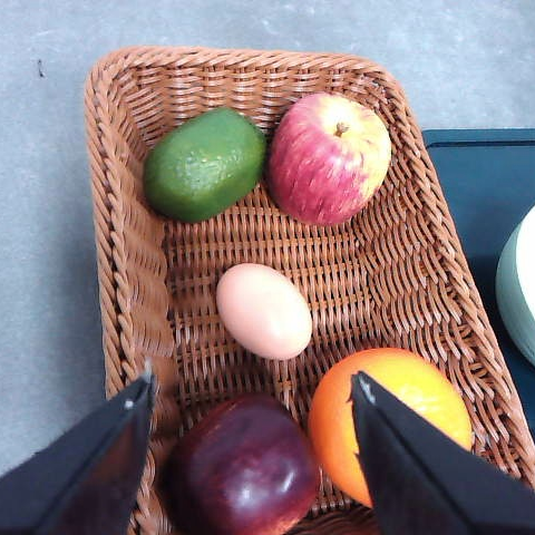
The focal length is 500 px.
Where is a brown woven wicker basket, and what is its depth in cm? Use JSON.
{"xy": [383, 278], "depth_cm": 32.0}
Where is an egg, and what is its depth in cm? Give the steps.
Pixel: (262, 309)
Edge pixels: (225, 272), (302, 350)
Size in the image = sqrt((302 - 225)**2 + (350 - 272)**2) = 110 px
Actual size ~ 5.9 cm
Distance from the camera = focal length * actual size / size in the image = 500 * 5.9 / 110 = 26.8 cm
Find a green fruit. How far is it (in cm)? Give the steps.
Pixel: (205, 164)
Edge pixels: (149, 203), (259, 130)
Size in the image = sqrt((259 - 149)**2 + (203 - 130)**2) = 132 px
Actual size ~ 7.6 cm
Distance from the camera = focal length * actual size / size in the image = 500 * 7.6 / 132 = 28.8 cm
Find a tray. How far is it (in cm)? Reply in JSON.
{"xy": [495, 173], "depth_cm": 40.3}
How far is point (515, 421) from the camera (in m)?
0.26
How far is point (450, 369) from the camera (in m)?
0.28
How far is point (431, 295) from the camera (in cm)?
29.3
